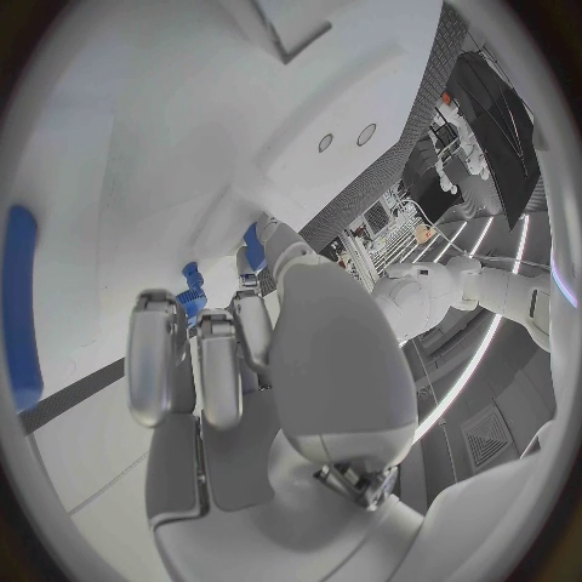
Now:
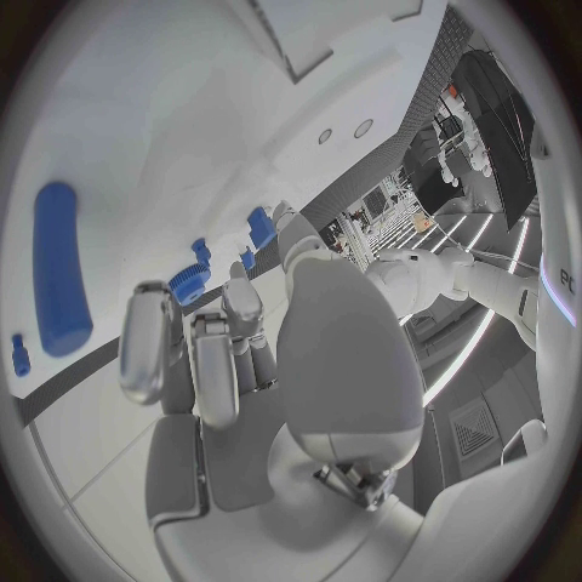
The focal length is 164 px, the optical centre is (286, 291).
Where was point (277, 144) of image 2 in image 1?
[271, 152]
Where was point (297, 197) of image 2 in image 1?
[297, 214]
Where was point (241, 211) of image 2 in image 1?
[236, 230]
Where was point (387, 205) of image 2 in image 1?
[388, 219]
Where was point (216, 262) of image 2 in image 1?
[210, 289]
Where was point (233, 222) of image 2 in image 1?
[227, 243]
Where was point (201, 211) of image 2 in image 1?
[189, 231]
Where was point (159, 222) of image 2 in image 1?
[141, 244]
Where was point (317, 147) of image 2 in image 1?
[316, 155]
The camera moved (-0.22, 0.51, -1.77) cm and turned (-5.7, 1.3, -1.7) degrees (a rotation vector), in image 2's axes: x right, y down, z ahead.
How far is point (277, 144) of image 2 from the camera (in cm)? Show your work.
In image 1: (271, 152)
Lens distortion: too large to triangulate
Depth ≈ 9.7 cm
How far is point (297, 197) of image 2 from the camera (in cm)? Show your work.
In image 1: (297, 214)
Lens distortion: too large to triangulate
Depth ≈ 20.4 cm
